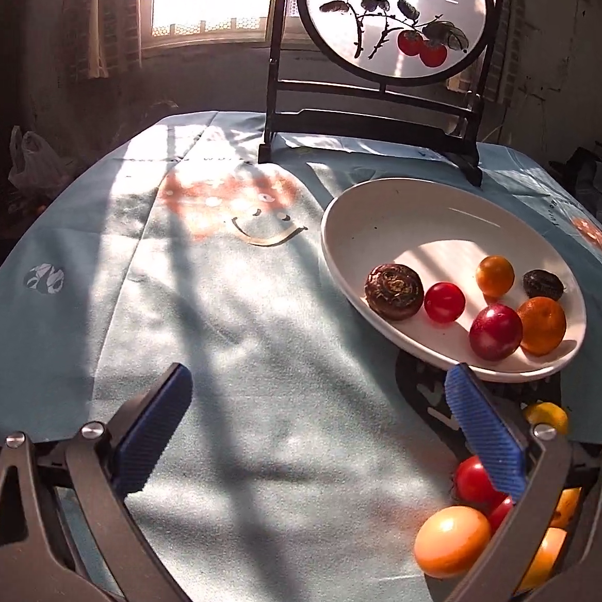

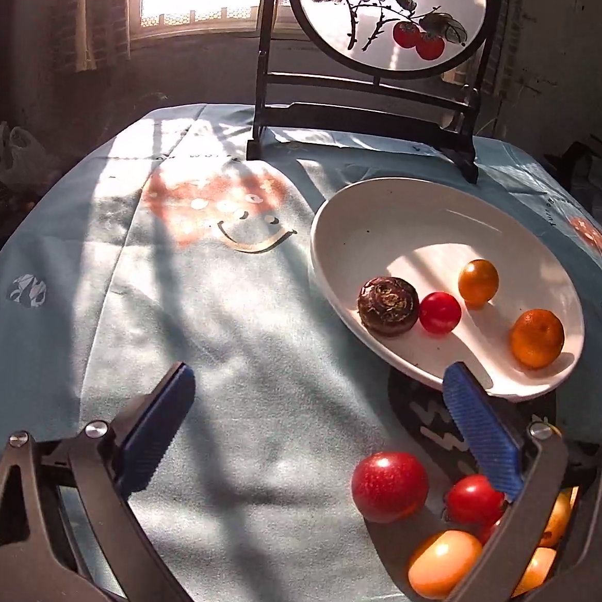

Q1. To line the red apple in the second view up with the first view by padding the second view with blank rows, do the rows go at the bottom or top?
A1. bottom

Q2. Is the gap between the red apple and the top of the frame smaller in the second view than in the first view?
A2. no

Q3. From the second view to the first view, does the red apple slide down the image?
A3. no

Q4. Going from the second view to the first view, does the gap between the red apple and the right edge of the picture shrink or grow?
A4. shrink

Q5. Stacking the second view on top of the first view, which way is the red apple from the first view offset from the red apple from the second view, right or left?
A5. right

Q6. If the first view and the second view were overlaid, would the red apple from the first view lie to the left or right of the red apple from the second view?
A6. right

